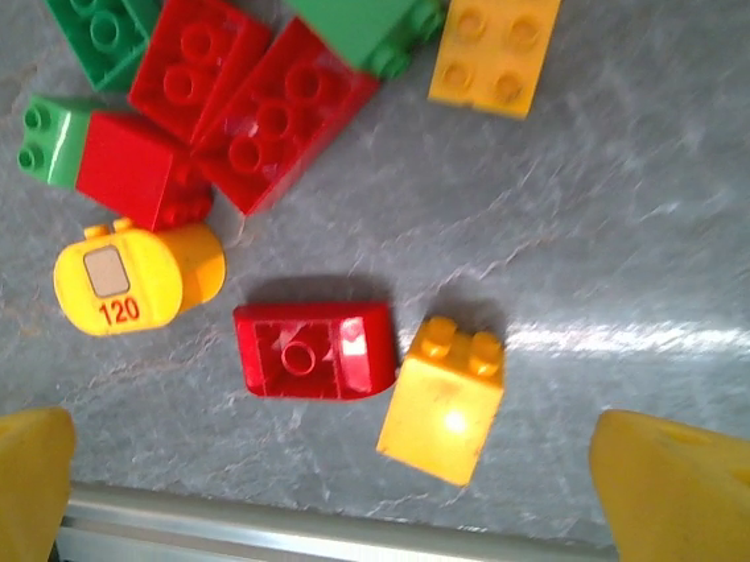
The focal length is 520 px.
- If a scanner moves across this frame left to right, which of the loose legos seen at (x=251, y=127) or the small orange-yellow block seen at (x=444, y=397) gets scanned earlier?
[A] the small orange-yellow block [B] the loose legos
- B
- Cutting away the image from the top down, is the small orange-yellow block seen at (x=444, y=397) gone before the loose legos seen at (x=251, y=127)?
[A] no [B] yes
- A
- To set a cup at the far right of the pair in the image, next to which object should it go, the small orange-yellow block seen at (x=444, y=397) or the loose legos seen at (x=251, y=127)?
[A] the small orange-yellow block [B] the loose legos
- A
